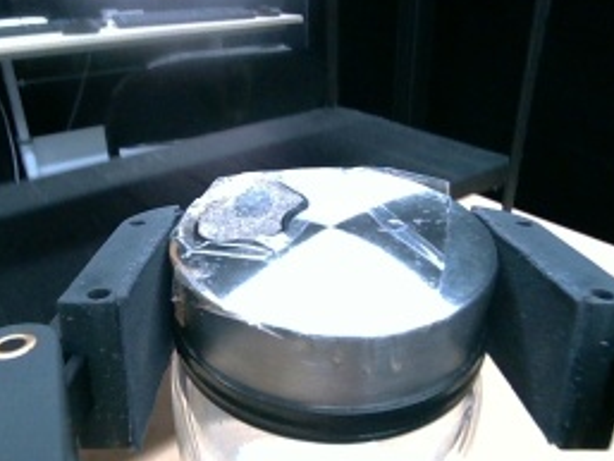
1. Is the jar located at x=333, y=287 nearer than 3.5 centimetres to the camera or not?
no
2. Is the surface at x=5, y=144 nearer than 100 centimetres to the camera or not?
no
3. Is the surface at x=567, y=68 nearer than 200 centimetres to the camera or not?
yes
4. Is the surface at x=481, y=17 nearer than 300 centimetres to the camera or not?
yes
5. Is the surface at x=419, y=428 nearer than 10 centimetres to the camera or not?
yes
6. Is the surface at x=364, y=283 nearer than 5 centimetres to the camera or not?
no
